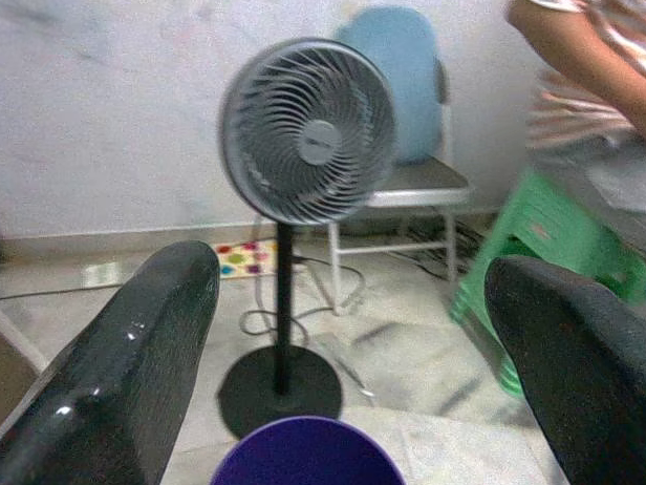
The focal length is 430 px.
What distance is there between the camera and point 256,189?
597 mm

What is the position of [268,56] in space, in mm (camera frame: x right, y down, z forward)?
(-68, -234, 535)

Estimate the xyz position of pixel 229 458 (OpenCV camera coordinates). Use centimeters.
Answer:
(-13.0, 29.8, 59.3)

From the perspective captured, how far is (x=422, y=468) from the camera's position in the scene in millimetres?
898

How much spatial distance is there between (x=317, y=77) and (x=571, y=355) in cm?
55.2

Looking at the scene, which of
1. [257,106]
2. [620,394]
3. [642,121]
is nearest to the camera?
[620,394]

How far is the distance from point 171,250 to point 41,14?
1.283m

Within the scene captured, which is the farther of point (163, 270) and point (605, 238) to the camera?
point (605, 238)

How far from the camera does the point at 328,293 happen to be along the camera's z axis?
1332 millimetres

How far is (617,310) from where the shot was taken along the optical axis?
70 mm

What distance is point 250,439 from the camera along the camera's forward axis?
0.619m

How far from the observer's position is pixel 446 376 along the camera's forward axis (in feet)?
3.604

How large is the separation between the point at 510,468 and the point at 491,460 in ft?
0.130

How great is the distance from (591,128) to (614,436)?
91.4cm

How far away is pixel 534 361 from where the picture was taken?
8.4cm

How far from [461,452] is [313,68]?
842 mm

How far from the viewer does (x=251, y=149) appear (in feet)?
1.878

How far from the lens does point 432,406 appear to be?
3.344ft

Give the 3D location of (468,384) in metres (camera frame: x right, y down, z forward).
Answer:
(0.367, 0.361, 1.082)

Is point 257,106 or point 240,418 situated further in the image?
point 240,418

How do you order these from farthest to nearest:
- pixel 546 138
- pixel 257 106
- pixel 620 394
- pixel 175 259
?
pixel 546 138
pixel 257 106
pixel 175 259
pixel 620 394

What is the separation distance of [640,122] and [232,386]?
0.973m
